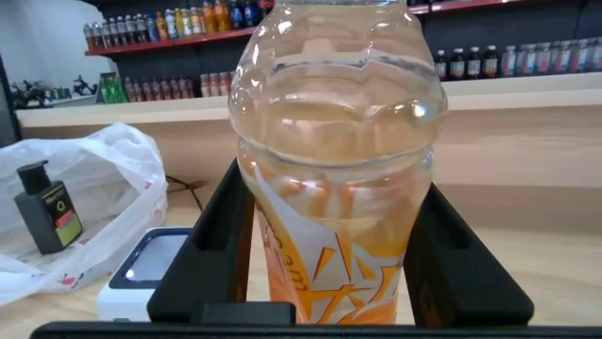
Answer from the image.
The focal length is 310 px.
the surface at (151, 63) z distance from camera ... 223.7cm
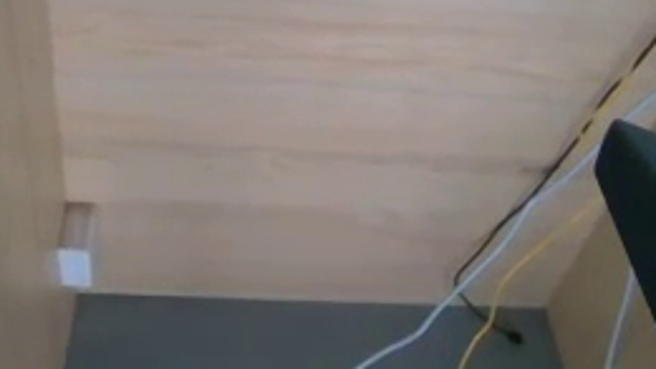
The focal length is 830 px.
the surface at (536, 21) z distance from camera ... 95.9cm
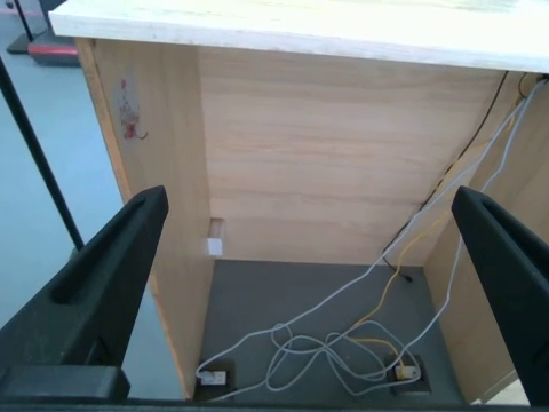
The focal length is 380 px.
the surface at (437, 72) z distance from camera ... 84.6cm
